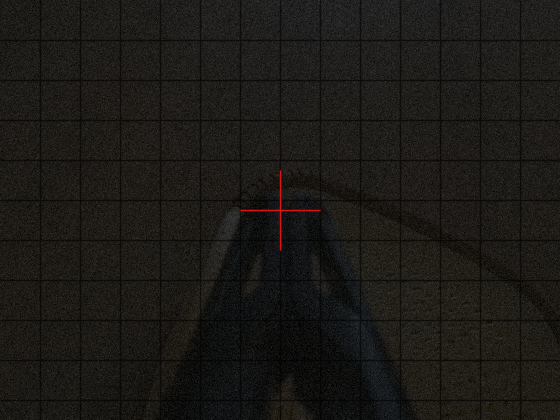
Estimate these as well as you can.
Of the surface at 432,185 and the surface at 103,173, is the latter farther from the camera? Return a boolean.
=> False
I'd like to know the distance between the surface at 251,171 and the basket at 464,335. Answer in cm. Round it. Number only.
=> 25
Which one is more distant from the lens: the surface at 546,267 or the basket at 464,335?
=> surface at 546,267
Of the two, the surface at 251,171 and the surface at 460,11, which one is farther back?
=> surface at 460,11
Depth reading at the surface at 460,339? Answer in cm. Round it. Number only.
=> 55
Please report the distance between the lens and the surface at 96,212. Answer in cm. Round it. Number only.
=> 54
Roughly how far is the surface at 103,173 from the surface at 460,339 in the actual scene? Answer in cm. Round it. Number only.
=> 34
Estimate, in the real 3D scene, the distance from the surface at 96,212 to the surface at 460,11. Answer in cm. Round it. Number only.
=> 63
